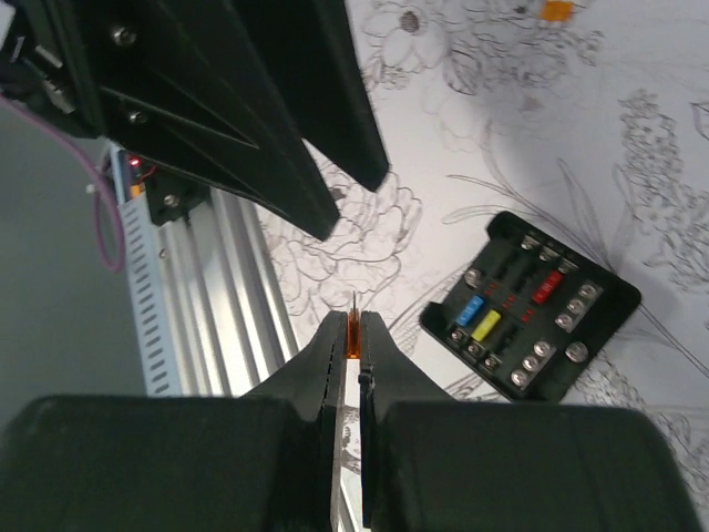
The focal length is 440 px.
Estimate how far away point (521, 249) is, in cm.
25.4
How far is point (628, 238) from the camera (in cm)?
25.2
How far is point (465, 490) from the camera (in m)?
0.030
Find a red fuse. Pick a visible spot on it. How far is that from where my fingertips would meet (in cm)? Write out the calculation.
Where the fingertips would meet: pixel (341, 321), depth ≈ 14.9 cm
Red fuse: pixel (555, 277), depth ≈ 23.4 cm
Ahead = object depth - fingertip depth = 23.4 - 14.9 = 8.5 cm
Right of the fingertips ≈ 11.2 cm
Down from the fingertips ≈ -1.3 cm
Total distance = √(ahead² + right² + down²) = √(8.5² + 11.2² + (-1.3)²) = 14.1 cm
